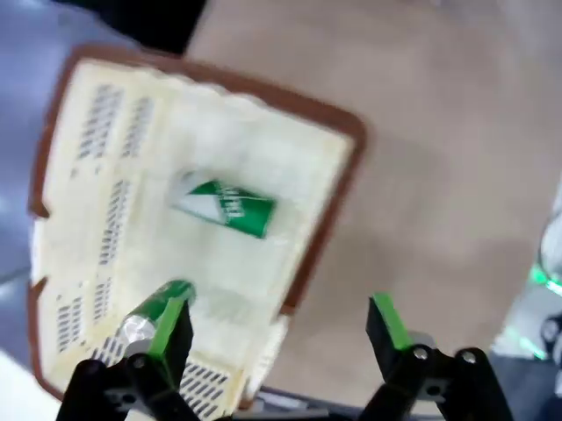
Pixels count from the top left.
Prompt: Looking at this photo, what's the depth of the spot at column 443, row 382? Reply in plain English.
Response: The spot at column 443, row 382 has a depth from the camera of 86mm.

Prompt: What's the depth to the green can seen at column 230, row 208? Reply in plain English.
Response: Looking through the camera, the green can seen at column 230, row 208 is about 364mm away.

Prompt: How much more distant from the viewpoint is the spot at column 518, row 15 than the spot at column 50, row 135? Reply in plain English.
Response: The difference in camera distance, the spot at column 518, row 15 minus the spot at column 50, row 135, is 102mm.

Prompt: How far are the green can seen at column 230, row 208 and the spot at column 50, row 135 from each other? Reply in plain English.
Response: The actual distance between the green can seen at column 230, row 208 and the spot at column 50, row 135 is close to 212mm.

Prompt: What's the depth of the spot at column 210, row 246 in this frame? Reply in plain English.
Response: In this image, the depth of the spot at column 210, row 246 is roughly 429mm.

Prompt: How far does the spot at column 154, row 223 lie from the point of view of this shot? Reply in plain English.
Response: From where the picture was taken, the spot at column 154, row 223 is about 431mm away.

Prompt: Report the point-to-point distance between the spot at column 210, row 246 and the spot at column 480, row 56. Reply in plain English.
Response: Straight-line distance, the spot at column 210, row 246 to the spot at column 480, row 56: 467mm.

